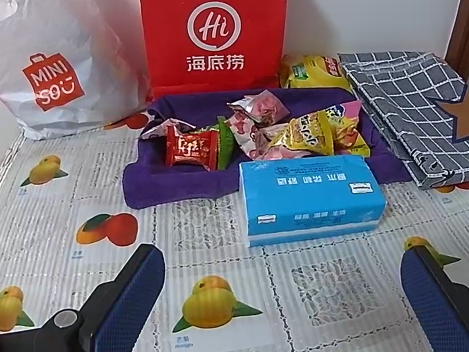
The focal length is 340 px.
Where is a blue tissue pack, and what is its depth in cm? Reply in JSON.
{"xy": [296, 198], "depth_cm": 35.0}
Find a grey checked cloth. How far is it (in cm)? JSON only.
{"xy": [399, 87], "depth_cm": 62.1}
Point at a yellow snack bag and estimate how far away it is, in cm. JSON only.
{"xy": [299, 72], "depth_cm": 61.4}
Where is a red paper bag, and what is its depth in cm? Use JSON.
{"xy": [213, 5], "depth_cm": 46.7}
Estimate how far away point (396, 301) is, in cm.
31.3
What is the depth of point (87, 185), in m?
0.415
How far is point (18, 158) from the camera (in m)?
0.441
